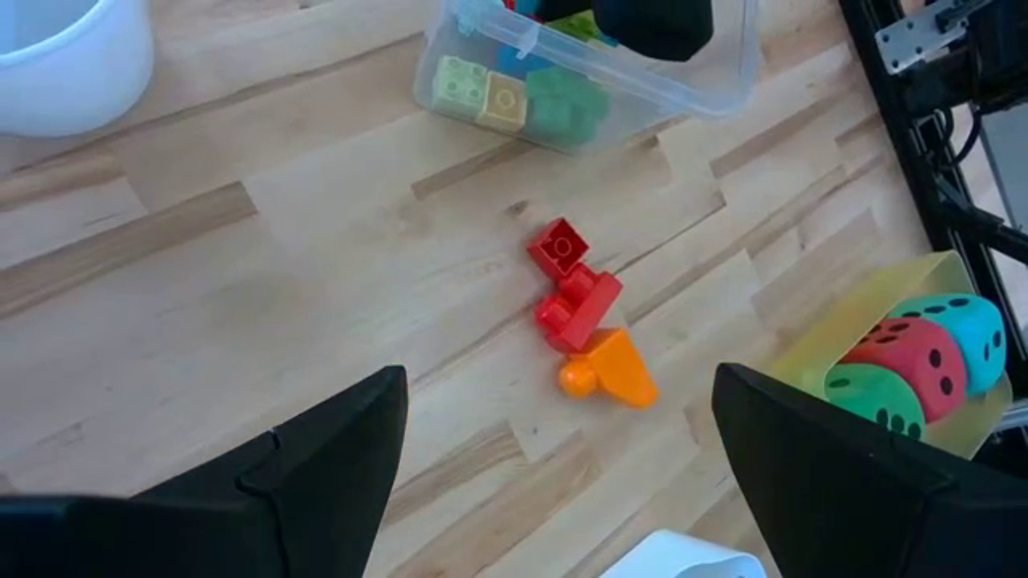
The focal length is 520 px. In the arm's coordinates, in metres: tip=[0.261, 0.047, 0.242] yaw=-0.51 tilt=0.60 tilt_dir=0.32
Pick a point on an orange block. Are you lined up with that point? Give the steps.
Orange block: at (607, 368)
Spot straight below the gripper: (373, 351)
Error right in the picture: about 0.163 m
Error up in the picture: about -0.013 m
Picture right, in the arm's axes = (cos(yaw), sin(yaw)) = (cos(-0.51), sin(-0.51)) = (0.873, -0.488)
Picture up, in the arm's axes = (-sin(yaw), cos(yaw)) = (0.488, 0.873)
Move = error right * picture right + error up * picture up = 0.163 * (0.873, -0.488) + (-0.013) * (0.488, 0.873) = (0.136, -0.091) m
Goal = tip + move = (0.261, 0.047) + (0.136, -0.091) = (0.397, -0.044) m
Distance to move = sqrt(0.136^2 + (-0.091)^2) = 0.164 m
Lined up (within 0.02 m)? 0.164 >= 0.02, so no
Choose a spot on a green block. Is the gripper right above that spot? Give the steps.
Green block: at (458, 82)
Spot straight below the gripper: (373, 351)
Error right in the picture: about 0.047 m
Error up in the picture: about 0.180 m
Picture right, in the arm's axes = (cos(yaw), sin(yaw)) = (cos(-0.51), sin(-0.51)) = (0.873, -0.488)
Picture up, in the arm's axes = (-sin(yaw), cos(yaw)) = (0.488, 0.873)
Move = error right * picture right + error up * picture up = 0.047 * (0.873, -0.488) + 0.180 * (0.488, 0.873) = (0.129, 0.134) m
Goal = tip + move = (0.261, 0.047) + (0.129, 0.134) = (0.390, 0.181) m
Distance to move = sqrt(0.129^2 + 0.134^2) = 0.186 m
Lined up (within 0.02 m)? 0.186 >= 0.02, so no
